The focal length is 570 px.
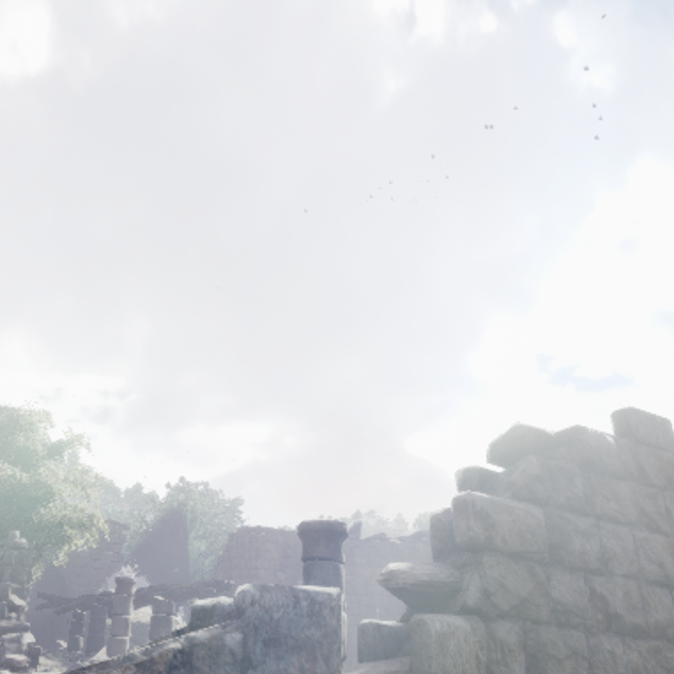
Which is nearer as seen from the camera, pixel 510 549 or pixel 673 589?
pixel 510 549

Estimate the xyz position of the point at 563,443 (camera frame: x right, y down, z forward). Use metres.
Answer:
(1.90, 0.94, 4.98)

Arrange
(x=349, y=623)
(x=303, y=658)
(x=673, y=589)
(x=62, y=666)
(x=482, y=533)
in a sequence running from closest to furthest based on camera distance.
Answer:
(x=303, y=658) < (x=482, y=533) < (x=673, y=589) < (x=62, y=666) < (x=349, y=623)

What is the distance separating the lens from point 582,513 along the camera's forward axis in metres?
4.50

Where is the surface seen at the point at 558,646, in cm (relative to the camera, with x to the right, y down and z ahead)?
(146, 209, 379)

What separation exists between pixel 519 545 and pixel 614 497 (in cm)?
130

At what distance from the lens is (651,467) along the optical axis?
17.2ft

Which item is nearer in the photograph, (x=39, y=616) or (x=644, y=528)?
(x=644, y=528)

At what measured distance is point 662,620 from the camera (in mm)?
4463

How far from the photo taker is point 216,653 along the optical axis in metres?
2.31

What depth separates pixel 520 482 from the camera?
432 centimetres

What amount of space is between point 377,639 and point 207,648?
1701 millimetres

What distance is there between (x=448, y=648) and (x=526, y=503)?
137 cm

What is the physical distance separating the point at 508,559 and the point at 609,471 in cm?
154

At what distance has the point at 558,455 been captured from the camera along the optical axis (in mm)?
4684

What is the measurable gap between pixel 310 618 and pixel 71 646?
20835 mm

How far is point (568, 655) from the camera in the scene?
3803 millimetres

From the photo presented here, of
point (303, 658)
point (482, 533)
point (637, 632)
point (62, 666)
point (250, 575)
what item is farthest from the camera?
point (250, 575)

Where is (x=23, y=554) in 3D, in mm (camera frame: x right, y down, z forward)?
(-8077, 5656, 13373)

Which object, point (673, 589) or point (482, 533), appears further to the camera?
point (673, 589)

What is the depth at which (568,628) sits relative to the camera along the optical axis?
3.90 metres

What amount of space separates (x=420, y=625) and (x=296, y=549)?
22.1m
